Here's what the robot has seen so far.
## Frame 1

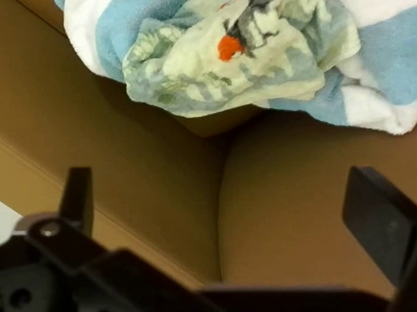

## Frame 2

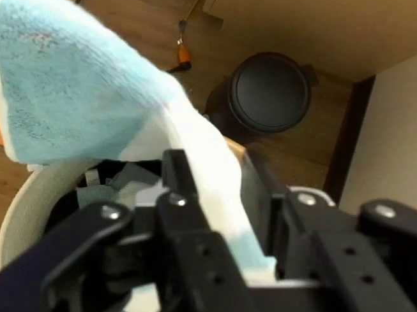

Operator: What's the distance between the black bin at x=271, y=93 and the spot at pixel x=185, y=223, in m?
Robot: 1.091 m
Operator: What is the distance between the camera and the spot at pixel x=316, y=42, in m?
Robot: 1.383 m
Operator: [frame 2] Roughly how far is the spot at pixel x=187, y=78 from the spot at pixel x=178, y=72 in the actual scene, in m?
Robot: 0.033 m
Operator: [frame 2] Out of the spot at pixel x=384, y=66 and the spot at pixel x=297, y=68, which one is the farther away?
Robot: the spot at pixel x=384, y=66
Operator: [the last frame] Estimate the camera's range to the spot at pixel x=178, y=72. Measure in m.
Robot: 1.418 m
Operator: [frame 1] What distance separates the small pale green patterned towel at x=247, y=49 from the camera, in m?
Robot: 0.404 m
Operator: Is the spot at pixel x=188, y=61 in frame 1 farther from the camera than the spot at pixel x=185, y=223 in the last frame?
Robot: yes
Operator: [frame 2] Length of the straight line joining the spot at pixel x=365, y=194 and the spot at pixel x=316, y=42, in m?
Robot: 0.442 m
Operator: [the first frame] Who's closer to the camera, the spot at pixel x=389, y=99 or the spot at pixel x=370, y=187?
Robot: the spot at pixel x=370, y=187
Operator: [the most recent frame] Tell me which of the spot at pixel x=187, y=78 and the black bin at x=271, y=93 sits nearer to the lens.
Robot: the black bin at x=271, y=93
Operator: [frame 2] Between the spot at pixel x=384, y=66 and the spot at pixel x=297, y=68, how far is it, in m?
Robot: 0.338 m
